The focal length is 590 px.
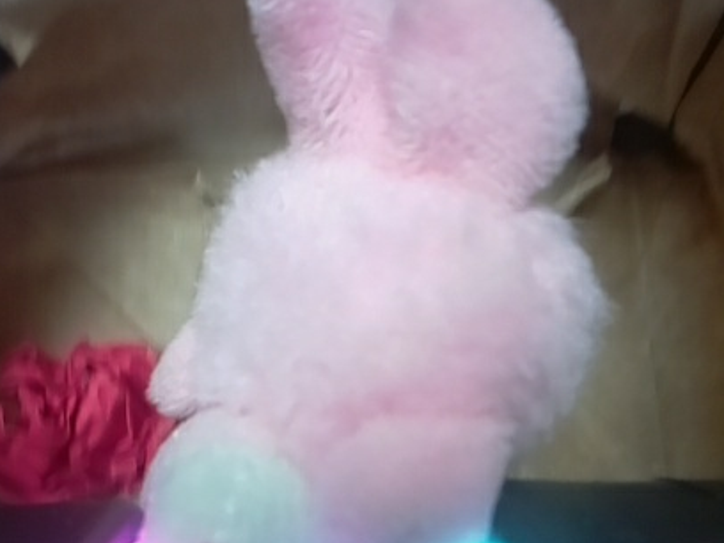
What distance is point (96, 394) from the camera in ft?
0.503

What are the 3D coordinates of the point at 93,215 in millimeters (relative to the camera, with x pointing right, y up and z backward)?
(-98, 22, -206)

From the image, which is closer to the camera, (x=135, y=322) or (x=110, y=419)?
(x=110, y=419)

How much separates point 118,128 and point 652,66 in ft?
0.548

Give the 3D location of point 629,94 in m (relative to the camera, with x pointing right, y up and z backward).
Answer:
(0.074, 0.049, -0.174)

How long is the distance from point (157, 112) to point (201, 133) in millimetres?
17

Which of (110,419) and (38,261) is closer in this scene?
(110,419)

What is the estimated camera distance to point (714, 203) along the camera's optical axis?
19.9 cm

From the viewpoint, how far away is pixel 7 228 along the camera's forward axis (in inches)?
7.99

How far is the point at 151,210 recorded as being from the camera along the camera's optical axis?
0.209 metres

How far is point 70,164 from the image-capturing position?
209mm

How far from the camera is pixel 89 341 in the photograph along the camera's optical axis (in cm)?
19.7

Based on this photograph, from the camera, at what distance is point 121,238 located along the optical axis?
206 mm

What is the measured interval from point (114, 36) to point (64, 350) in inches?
4.20

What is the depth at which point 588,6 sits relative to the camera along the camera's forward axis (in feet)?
0.503

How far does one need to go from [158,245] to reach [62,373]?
5.9 cm
